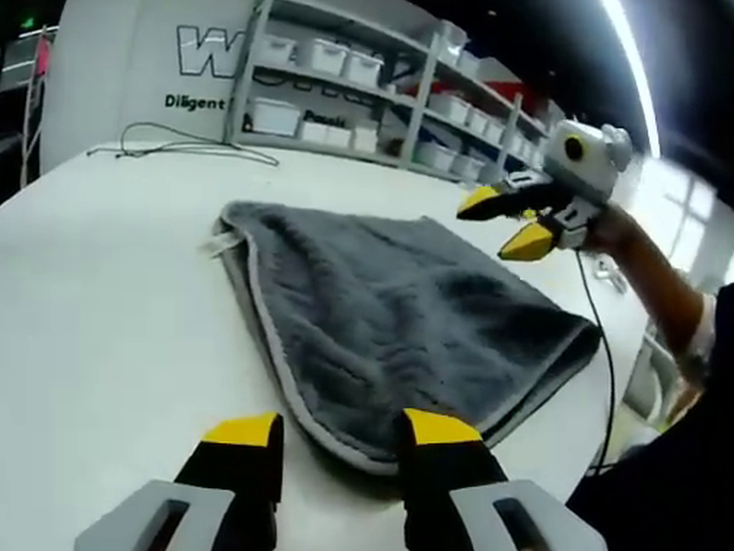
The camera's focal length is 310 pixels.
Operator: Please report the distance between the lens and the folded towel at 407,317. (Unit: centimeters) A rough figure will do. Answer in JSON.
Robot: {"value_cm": 21}
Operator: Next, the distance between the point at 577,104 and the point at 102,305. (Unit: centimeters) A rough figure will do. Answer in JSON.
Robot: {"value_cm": 587}
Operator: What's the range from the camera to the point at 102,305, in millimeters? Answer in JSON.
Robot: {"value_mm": 152}
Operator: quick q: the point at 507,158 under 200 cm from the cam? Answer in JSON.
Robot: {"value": false}
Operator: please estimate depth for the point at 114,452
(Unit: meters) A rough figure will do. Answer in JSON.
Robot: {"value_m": 0.08}
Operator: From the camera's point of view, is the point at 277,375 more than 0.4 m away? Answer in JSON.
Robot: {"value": false}
